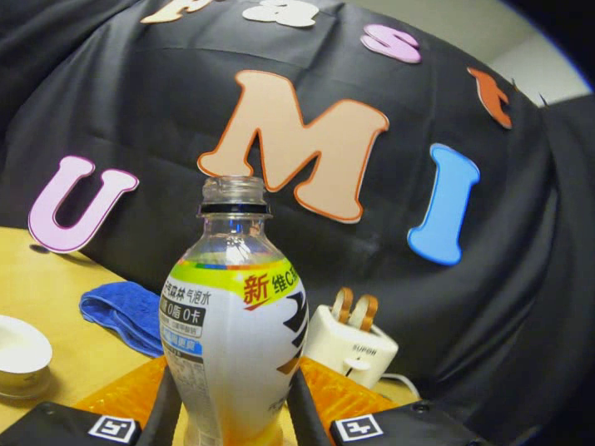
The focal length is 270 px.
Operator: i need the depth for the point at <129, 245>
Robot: 56.8 centimeters.
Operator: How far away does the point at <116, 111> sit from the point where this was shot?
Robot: 58.3 centimeters.
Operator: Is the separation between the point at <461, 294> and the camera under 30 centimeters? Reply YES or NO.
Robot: NO.
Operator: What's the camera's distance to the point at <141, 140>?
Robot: 57.7 centimeters.
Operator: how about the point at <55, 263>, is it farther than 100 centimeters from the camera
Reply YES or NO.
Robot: NO.
